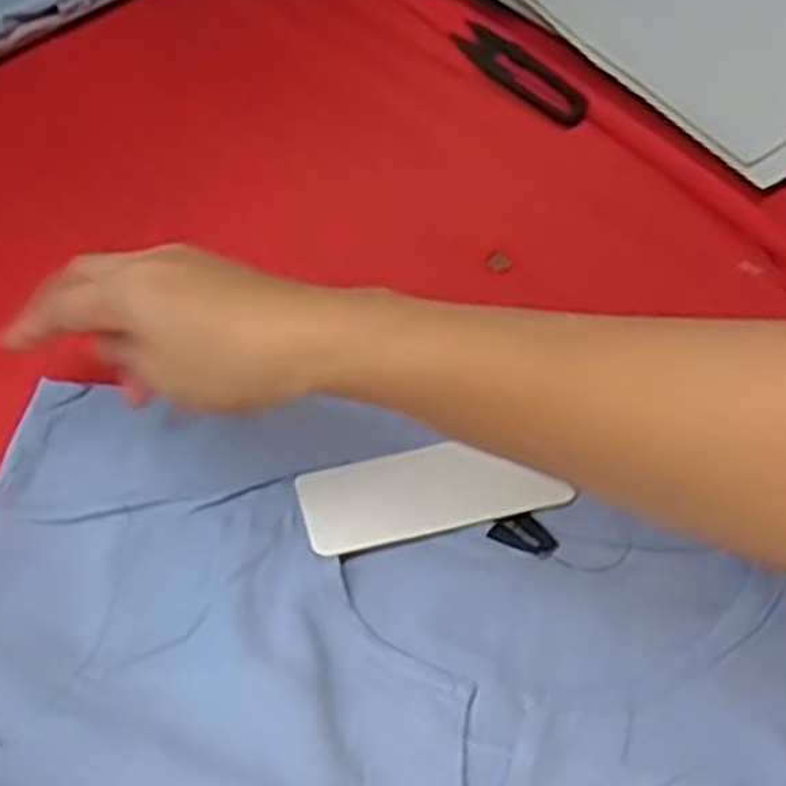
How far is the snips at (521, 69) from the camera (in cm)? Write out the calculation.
Endpoints: (463, 33), (585, 120)
True size ≈ 8.5 cm
Size in pixels = sqrt((585 - 463)^2 + (120 - 33)^2) = 150 px
Focal length ≈ 1030 px
Distance from the camera = focal length * true size / size in pixels = 1030 * 8.5 / 150 = 58.4 cm
